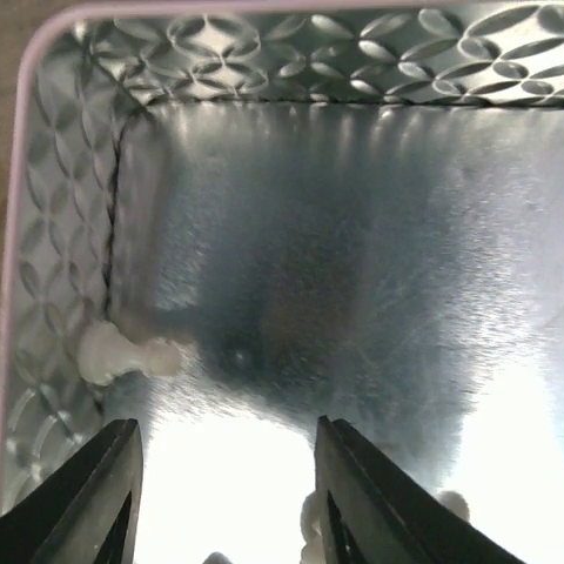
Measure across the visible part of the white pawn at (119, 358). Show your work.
True span ≈ 2.4 cm
Edges: (79, 345), (168, 375)
Span in pixels = sqrt((168 - 79)^2 + (375 - 345)^2) = 94 px
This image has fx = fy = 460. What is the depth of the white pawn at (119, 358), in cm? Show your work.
Depth = focal length * true span / span in pixels = 460 * 2.4 / 94 = 11.7 cm
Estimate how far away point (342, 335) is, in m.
0.12
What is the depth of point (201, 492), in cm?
12.3
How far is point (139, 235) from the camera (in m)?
0.13
